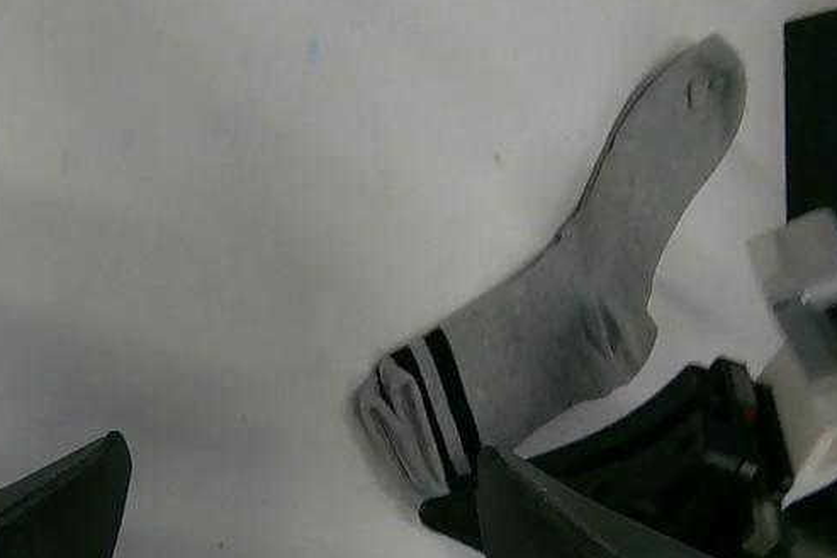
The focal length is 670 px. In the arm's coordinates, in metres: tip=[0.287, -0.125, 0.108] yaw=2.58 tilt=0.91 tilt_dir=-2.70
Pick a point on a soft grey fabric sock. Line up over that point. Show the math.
Soft grey fabric sock: at (564, 331)
Where the gripper would land: (148, 390)
Offset right in the picture ≈ 0.219 m
Offset up in the picture ≈ 0.013 m
Picture right, in the arm's axes = (cos(yaw), sin(yaw)) = (cos(2.58), sin(2.58)) = (-0.846, 0.533)
Picture up, in the arm's axes = (-sin(yaw), cos(yaw)) = (-0.533, -0.846)
Move = offset right × picture right + offset up × picture up = 0.219 × (-0.846, 0.533) + 0.013 × (-0.533, -0.846) = (-0.192, 0.106) m
Goal = tip + move = (0.287, -0.125) + (-0.192, 0.106) = (0.095, -0.019) m
Distance to move = √((-0.192)² + 0.106²) = 0.219 m
Lined up to begin with (within 0.02 m)? 0.219 ≥ 0.02, so no
